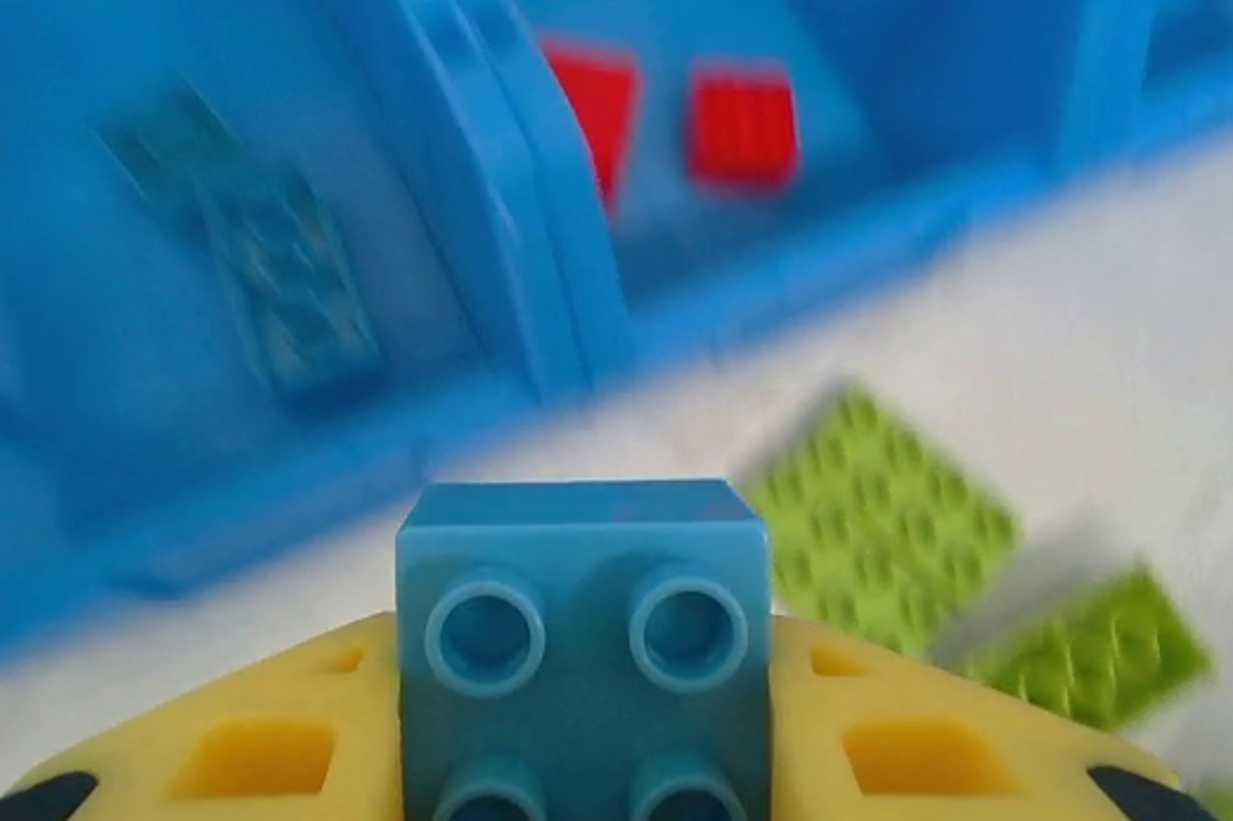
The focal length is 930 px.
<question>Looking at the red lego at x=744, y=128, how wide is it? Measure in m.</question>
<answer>approximately 0.032 m</answer>
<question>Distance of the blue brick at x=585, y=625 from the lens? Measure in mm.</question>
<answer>approximately 74 mm</answer>
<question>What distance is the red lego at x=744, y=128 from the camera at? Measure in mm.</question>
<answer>approximately 289 mm</answer>
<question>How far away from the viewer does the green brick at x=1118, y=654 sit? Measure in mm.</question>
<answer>approximately 239 mm</answer>
